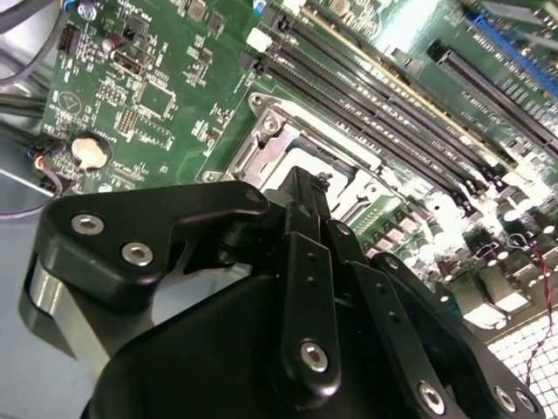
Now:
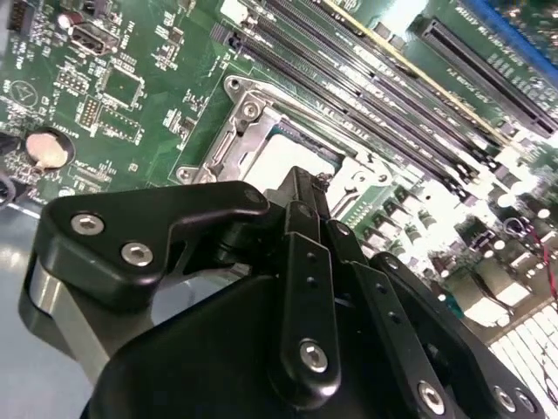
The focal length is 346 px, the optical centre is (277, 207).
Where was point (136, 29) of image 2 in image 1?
[169, 49]
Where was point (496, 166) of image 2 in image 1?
[503, 185]
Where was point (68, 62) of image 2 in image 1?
[109, 77]
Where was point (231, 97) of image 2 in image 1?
[254, 111]
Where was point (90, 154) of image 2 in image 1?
[126, 157]
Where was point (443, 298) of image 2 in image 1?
[445, 299]
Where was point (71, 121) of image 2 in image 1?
[110, 128]
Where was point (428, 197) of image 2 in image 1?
[437, 207]
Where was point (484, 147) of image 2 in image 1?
[494, 164]
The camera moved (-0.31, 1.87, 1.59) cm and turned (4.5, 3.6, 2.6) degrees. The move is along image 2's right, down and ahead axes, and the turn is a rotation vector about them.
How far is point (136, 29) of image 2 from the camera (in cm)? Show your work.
Same point in image 1: (169, 49)
Lens distortion: small
With the camera's turn undone = (169, 49) rotated by (-4.5, -3.6, -2.6) degrees = (142, 83)
Disparity in y = 83 - 29 = 54 px
Pixels from centre = 83 - 207 = -124 px
Depth = (focal length · move down - pixels from centre · move ahead) / disparity = (346 · 1.87 - (-124) · 1.59) / 54 = (647.02 - (-197.16)) / 54 = 844.18 / 54 = 15.6 cm
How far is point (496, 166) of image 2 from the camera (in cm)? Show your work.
Same point in image 1: (503, 185)
Lens distortion: small
With the camera's turn undone = (503, 185) rotated by (-4.5, -3.6, -2.6) degrees = (472, 203)
Disparity in y = 203 - 166 = 37 px
Pixels from centre = 203 - 207 = -4 px
Depth = (focal length · move down - pixels from centre · move ahead) / disparity = (346 · 1.87 - (-4) · 1.59) / 37 = (647.02 - (-6.36)) / 37 = 653.38 / 37 = 17.7 cm
